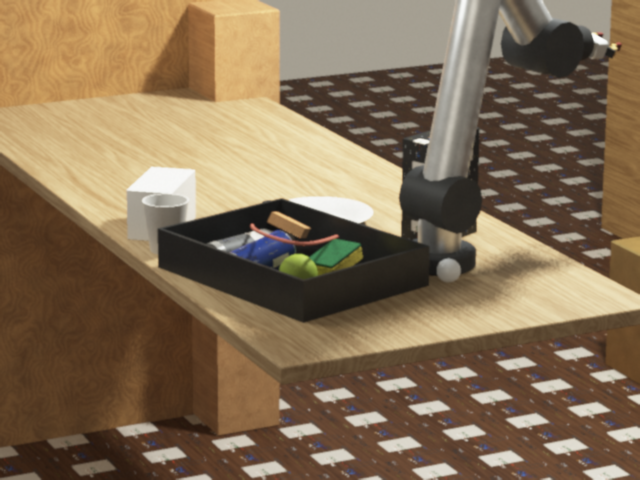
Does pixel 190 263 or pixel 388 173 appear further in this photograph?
pixel 388 173

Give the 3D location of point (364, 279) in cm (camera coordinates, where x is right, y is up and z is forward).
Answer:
(7.7, -6.9, 391.1)

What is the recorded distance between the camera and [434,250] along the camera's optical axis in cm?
409.2

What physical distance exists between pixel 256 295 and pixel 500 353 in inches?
90.74

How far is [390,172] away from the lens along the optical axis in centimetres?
473.4

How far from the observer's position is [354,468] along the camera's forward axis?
211.67 inches

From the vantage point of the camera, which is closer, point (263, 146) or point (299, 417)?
point (263, 146)

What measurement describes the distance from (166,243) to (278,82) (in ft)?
4.41

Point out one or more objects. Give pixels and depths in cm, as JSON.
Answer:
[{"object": "box", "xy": [288, 225], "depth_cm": 413.0}, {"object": "sponge", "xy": [336, 256], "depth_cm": 401.4}]

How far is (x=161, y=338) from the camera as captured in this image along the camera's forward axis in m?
5.60

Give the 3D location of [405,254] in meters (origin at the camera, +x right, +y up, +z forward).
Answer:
(0.151, -0.026, 3.967)

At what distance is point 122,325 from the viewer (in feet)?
18.17

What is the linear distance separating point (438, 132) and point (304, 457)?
1579 millimetres

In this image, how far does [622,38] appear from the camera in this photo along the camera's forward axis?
6.98 meters

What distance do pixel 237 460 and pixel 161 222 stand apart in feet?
4.53

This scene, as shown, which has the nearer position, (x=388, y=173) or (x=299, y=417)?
(x=388, y=173)

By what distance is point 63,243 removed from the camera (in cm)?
540.9

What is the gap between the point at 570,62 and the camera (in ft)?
13.51
